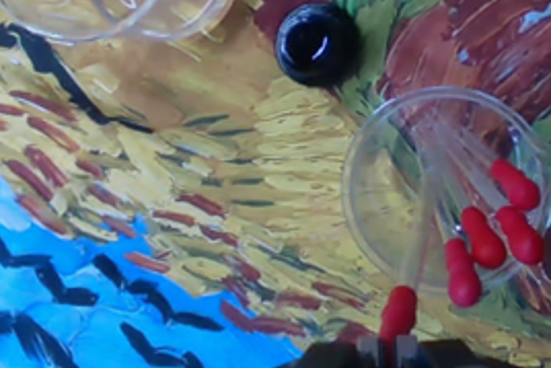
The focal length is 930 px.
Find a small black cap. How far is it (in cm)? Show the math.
Position in the image: (317, 31)
Endpoints: (276, 45), (358, 45)
Size in pixels = 358 - 276 = 82 px
Real size ≈ 4.2 cm
Distance = focal length · real size / size in pixels = 930 · 4.2 / 82 = 47.6 cm
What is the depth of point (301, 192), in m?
0.49
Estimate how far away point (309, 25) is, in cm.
47.0
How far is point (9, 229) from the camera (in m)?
0.51
